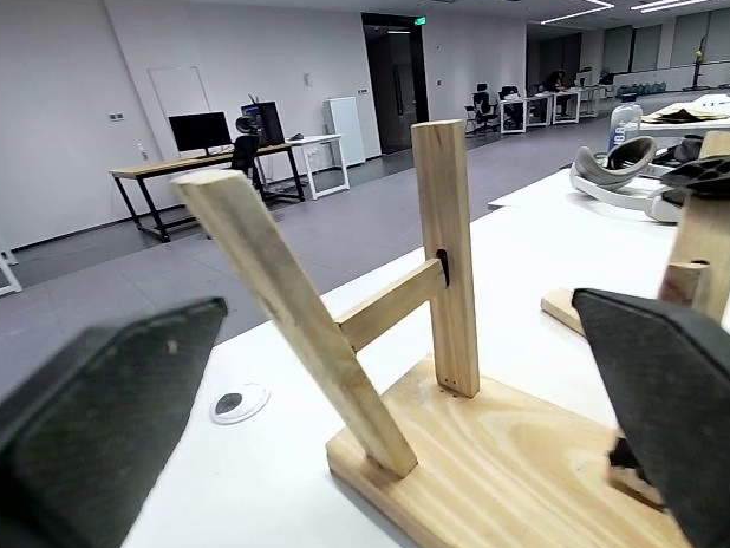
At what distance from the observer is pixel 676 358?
0.061m

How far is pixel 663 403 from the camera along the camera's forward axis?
64 mm

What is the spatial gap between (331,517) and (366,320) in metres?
0.157

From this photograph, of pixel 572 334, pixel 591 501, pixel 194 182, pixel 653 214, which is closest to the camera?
pixel 194 182

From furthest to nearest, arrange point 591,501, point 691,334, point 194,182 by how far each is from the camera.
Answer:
point 591,501
point 194,182
point 691,334

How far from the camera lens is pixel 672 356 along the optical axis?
2.42 inches

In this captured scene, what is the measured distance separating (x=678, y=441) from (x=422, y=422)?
0.763 feet

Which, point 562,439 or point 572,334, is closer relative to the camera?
point 562,439

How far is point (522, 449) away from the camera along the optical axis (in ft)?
0.788

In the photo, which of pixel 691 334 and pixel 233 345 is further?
pixel 233 345

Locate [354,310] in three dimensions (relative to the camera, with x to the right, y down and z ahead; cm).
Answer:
(-0.6, 2.1, 21.0)

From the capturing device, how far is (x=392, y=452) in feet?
0.736

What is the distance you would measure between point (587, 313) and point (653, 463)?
3.5 cm

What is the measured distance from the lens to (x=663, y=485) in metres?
0.064

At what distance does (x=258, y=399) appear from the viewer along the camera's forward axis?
37.8 centimetres

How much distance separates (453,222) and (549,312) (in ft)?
0.872

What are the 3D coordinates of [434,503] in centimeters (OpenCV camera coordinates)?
(4.3, 14.3, 21.6)

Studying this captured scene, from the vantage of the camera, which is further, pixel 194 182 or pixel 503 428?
pixel 503 428

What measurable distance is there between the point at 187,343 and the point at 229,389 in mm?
361

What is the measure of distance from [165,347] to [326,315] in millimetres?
110

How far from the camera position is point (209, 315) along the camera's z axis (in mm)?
86

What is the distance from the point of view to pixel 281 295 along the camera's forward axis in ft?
0.536

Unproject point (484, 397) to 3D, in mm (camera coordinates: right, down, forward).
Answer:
(99, 102, 289)
